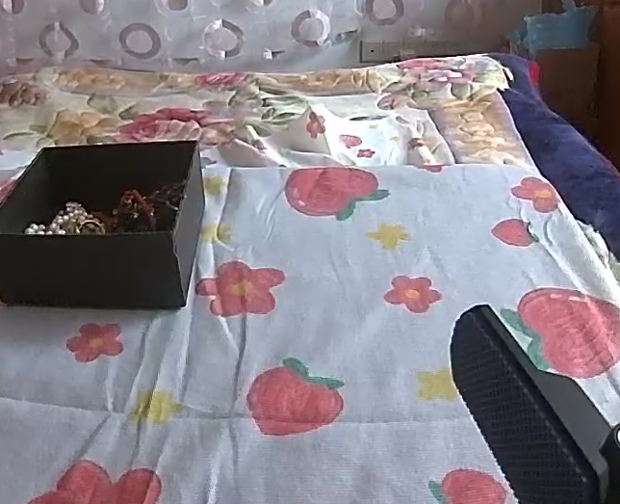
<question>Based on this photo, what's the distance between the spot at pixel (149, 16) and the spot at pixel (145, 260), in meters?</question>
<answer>It's about 1.97m.</answer>
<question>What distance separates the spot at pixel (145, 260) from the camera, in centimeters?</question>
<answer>It's 34cm away.</answer>
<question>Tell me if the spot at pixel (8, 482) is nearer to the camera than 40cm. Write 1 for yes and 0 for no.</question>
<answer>1</answer>
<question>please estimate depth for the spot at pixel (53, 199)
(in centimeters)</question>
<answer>Depth: 43cm.</answer>
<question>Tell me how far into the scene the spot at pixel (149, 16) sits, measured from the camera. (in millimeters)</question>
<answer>The depth is 2029mm.</answer>
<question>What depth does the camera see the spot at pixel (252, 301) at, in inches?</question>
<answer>The spot at pixel (252, 301) sits about 15in away.</answer>
